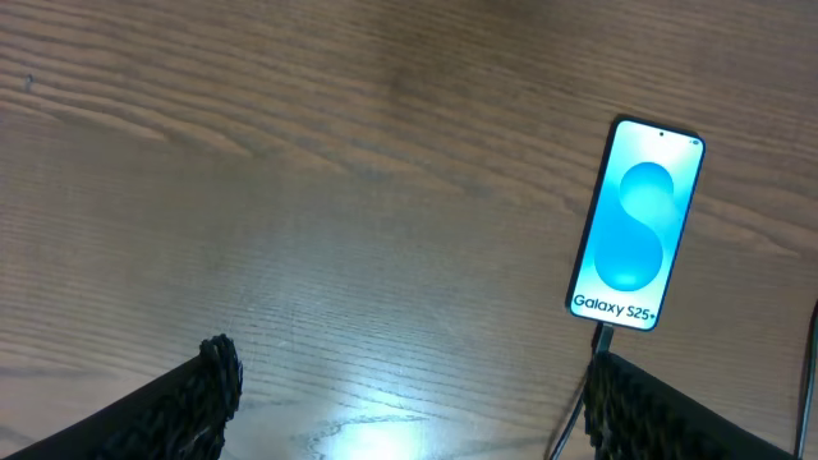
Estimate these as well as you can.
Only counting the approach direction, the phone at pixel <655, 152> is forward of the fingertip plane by 0.240 meters.
